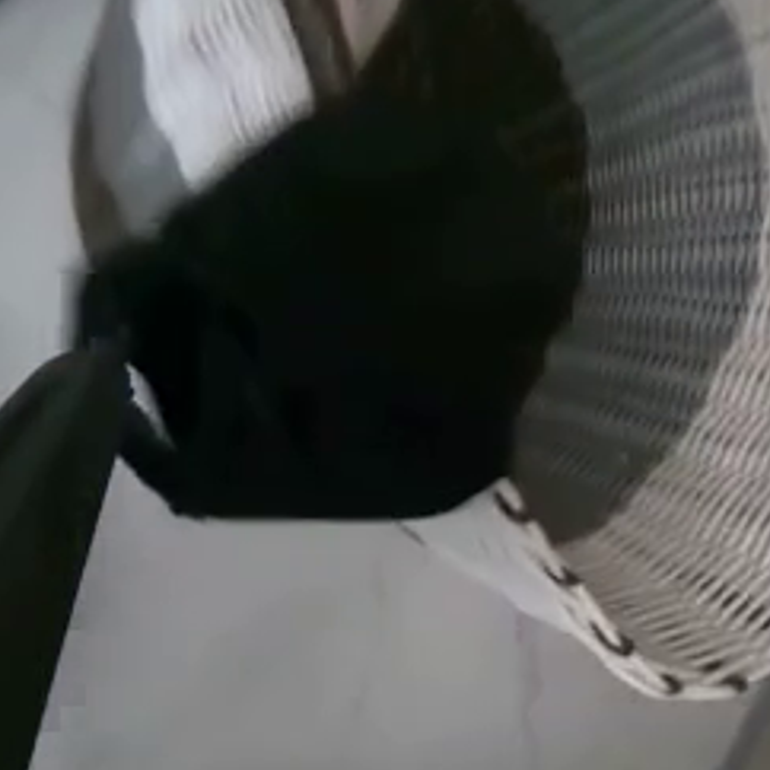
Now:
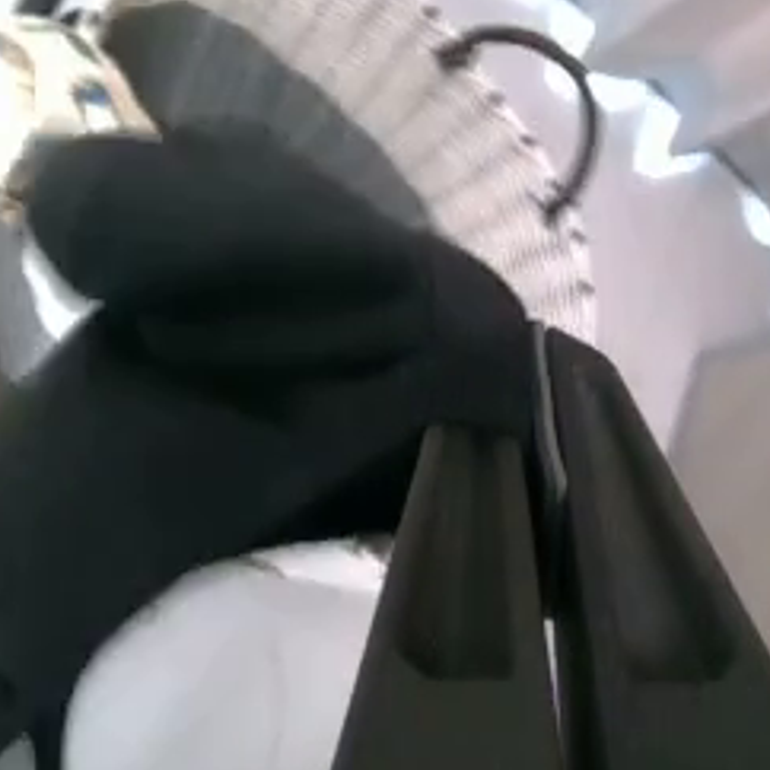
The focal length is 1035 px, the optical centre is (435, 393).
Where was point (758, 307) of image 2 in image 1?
out of view
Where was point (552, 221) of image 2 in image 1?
out of view
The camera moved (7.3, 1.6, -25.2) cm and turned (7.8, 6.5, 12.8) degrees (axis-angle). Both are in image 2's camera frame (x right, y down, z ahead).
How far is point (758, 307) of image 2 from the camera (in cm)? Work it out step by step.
Match in image 1: out of view, so can't triangulate
Depth ≈ 161.5 cm
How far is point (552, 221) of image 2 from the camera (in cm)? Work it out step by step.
Match in image 1: out of view, so can't triangulate
Depth ≈ 76.0 cm
